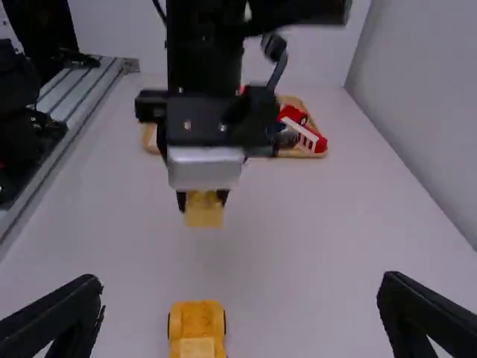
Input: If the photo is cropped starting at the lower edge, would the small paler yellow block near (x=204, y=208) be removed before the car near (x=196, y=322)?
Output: no
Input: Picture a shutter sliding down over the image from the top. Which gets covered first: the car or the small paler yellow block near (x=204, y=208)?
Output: the small paler yellow block
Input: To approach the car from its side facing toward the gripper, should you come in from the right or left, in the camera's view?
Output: right
